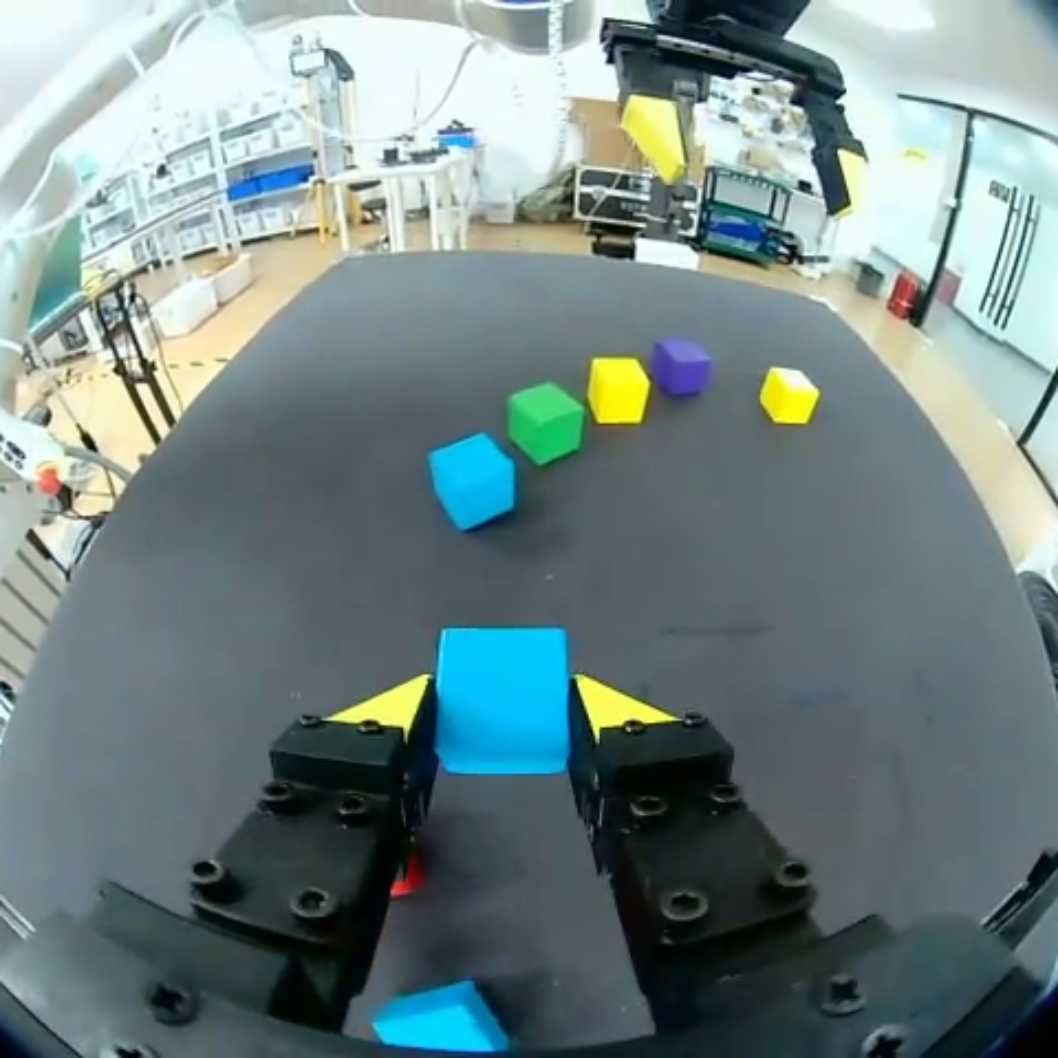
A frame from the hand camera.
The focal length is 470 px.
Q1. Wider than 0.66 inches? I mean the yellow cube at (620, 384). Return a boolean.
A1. True

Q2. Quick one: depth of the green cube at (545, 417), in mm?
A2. That's 242 millimeters.

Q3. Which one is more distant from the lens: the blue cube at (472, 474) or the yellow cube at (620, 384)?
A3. It would be the yellow cube.

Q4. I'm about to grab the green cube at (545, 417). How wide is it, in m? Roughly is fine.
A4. Around 0.04 meters across.

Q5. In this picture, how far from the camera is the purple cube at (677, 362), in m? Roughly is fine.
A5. Its depth is about 0.29 meters.

